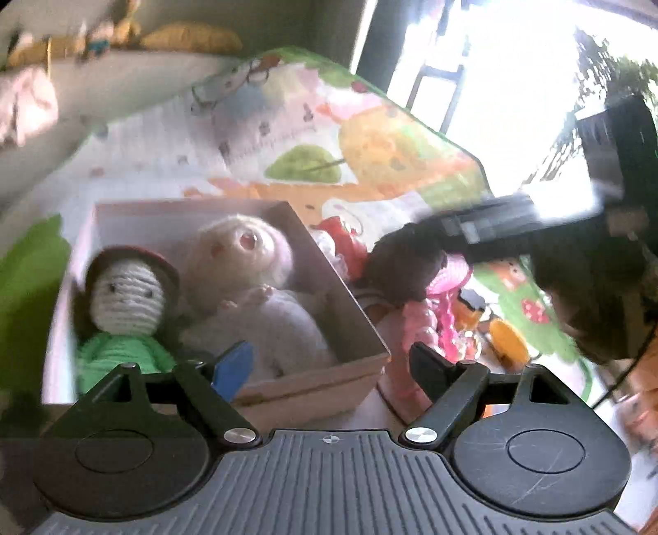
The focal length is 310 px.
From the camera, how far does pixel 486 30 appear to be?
6.199ft

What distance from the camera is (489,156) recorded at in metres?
2.347

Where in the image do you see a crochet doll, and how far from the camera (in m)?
(123, 305), 0.159 m

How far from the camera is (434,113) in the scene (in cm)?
275.3

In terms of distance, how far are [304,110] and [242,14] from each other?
2.707 ft

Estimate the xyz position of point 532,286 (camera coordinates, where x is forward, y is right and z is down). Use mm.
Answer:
(468, 366, 26)

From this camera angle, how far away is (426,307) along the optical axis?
29.5 cm

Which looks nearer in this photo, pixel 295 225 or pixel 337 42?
pixel 295 225

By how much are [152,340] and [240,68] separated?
74.5 centimetres

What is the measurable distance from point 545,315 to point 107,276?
562 mm

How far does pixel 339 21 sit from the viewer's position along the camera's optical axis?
818 millimetres

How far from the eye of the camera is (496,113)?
2141 mm

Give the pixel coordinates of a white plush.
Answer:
(255, 280)

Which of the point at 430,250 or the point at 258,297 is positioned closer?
the point at 258,297

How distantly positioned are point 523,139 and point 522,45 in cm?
87.8

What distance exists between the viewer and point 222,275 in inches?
8.09

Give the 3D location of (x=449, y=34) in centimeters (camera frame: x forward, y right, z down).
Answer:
(212.0, 114.4, -226.6)

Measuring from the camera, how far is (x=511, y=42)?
5.634 feet

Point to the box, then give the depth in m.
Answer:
(354, 325), 0.211 m

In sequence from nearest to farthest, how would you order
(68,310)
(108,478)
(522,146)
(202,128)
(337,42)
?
(108,478) < (68,310) < (202,128) < (337,42) < (522,146)
